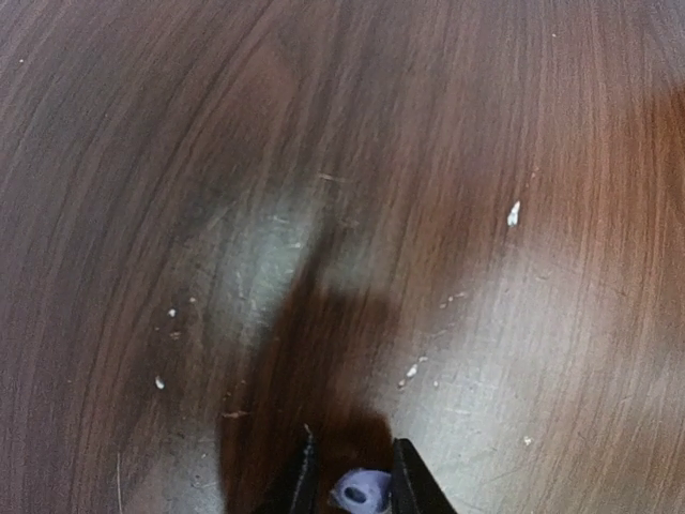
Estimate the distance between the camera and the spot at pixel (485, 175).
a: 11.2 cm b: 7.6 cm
a
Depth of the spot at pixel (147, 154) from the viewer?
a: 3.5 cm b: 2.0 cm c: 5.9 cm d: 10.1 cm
d
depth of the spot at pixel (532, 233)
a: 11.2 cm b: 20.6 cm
a
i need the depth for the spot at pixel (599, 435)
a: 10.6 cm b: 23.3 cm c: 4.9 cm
a
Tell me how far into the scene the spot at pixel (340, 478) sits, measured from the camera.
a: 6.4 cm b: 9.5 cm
b
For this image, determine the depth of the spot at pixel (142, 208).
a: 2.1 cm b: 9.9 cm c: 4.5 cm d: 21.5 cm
b
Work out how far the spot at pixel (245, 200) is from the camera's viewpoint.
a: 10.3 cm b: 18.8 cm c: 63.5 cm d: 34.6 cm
a
